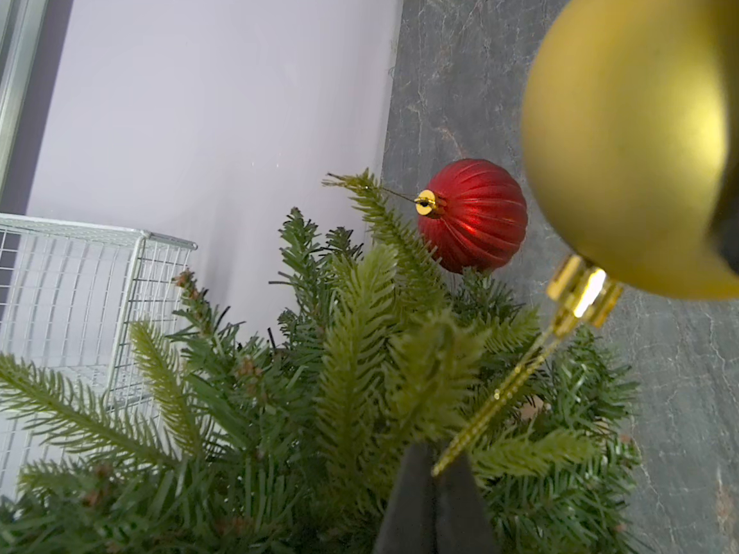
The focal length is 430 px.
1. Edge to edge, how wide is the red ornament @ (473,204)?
About 5.3cm
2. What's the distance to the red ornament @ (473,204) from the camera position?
About 20.5cm
